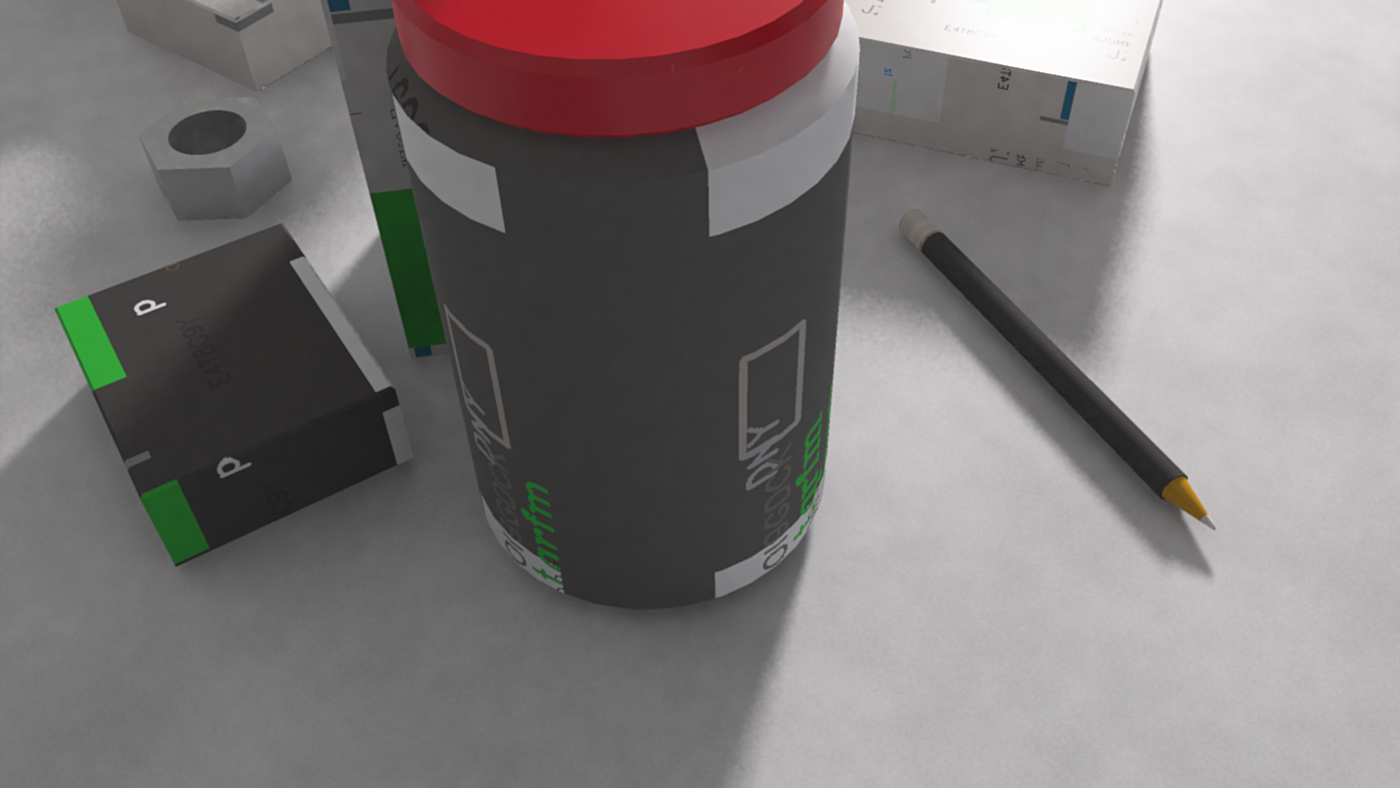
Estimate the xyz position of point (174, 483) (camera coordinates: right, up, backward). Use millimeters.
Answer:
(-124, -21, -308)

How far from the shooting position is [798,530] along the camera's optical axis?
0.315m

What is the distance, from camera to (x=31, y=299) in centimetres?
39.5

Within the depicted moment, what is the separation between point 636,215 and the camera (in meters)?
0.221

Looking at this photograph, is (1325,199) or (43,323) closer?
(43,323)

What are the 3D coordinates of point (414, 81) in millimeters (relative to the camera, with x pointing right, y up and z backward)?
(-51, 56, -232)

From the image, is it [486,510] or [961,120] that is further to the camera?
[961,120]

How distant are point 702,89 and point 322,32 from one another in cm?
31.7

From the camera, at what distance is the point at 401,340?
38.0 cm

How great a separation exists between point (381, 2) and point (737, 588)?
15.8cm

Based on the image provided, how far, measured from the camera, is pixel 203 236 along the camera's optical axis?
41.4 cm

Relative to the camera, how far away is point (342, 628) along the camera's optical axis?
0.312 metres

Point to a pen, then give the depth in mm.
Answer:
(1055, 367), 356 mm

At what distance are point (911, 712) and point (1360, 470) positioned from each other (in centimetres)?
14.2

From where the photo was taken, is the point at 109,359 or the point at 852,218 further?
the point at 852,218

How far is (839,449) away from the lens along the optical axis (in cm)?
34.8

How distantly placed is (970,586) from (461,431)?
0.462 feet

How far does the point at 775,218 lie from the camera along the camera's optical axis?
0.234m
